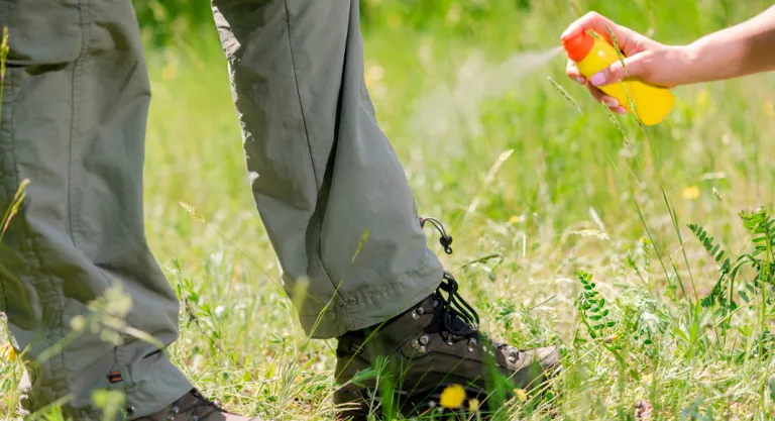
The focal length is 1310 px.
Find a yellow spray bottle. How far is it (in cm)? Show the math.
Location: (634, 87)
Edge pixels: (568, 38), (666, 115)
Apparent size = √((666 − 568)² + (115 − 38)²) = 125 px
True size ≈ 14.5 cm
Depth = focal length × true size ÷ apparent size = 1310 × 14.5 ÷ 125 = 152.0 cm
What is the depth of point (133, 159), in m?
1.290
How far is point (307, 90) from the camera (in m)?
1.359
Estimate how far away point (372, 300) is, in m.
1.385
